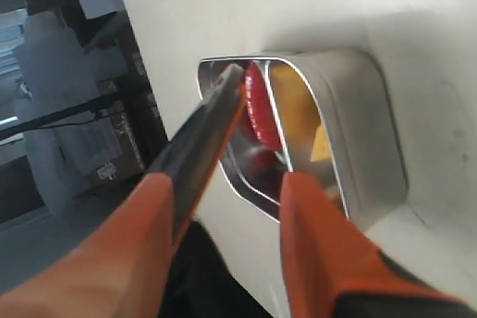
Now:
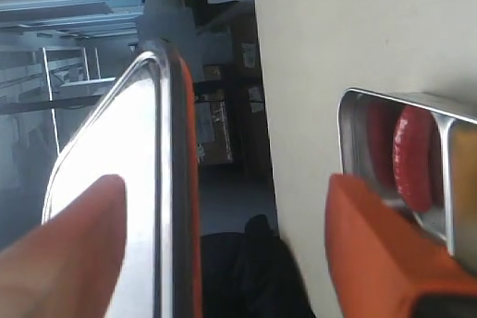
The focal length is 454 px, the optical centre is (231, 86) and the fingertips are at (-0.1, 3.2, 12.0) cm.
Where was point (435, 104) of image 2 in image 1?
[260, 55]
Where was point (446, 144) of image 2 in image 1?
[269, 83]
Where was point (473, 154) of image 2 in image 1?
[292, 87]
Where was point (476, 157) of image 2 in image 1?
[294, 89]
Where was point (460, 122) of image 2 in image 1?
[273, 62]
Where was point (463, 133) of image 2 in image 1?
[278, 71]
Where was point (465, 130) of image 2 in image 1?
[279, 68]
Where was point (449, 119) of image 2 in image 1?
[266, 62]
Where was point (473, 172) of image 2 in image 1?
[296, 102]
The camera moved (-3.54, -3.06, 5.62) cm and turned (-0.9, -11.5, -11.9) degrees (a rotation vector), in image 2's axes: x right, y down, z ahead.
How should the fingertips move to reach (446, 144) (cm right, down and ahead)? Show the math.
Match in image 1: (269, 83)
Lens distortion: small
Corrected for the turn = (269, 83) rotated by (0.9, 11.5, 11.9) degrees = (364, 94)
Shift in x = 364 - 446 = -82 px
Pixels from centre = 364 - 231 = 133 px
Depth = (focal length * move right - pixels from centre * move ahead) / shift = (454 * (-3.54) - 133 * 5.62) / (-82) = (-1607.16 - 747.46) / (-82) = -2354.62 / (-82) = 28.7 cm
Right of the camera = (x - centre x) * depth / focal length = (446 - 231) * 28.7 / 454 = 13.6 cm
Down from the camera = (y - centre y) * depth / focal length = (144 - 86) * 28.7 / 454 = 3.7 cm
Offset = (right, down, depth) - fingertips = (13.6, 3.7, 28.7) - (-0.1, 3.2, 12.0) = (13.7, 0.5, 16.7) cm
Would closing now pinch that exact spot? no
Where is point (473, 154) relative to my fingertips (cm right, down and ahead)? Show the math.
Match in image 1: (292, 87)
Lens distortion: small
Corrected for the turn = (292, 87) rotated by (0.9, 11.5, 11.9) degrees = (387, 103)
Shift in x = 387 - 473 = -86 px
Pixels from centre = 387 - 231 = 156 px
Depth = (focal length * move right - pixels from centre * move ahead) / shift = (454 * (-3.54) - 156 * 5.62) / (-86) = (-1607.16 - 876.72) / (-86) = -2483.88 / (-86) = 28.9 cm
Right of the camera ≈ 15.2 cm
Down from the camera ≈ 4.3 cm
Offset = (right, down, depth) - fingertips = (15.2, 4.3, 28.9) - (-0.1, 3.2, 12.0) = (15.3, 1.1, 16.9) cm
Would closing now pinch that exact spot? no
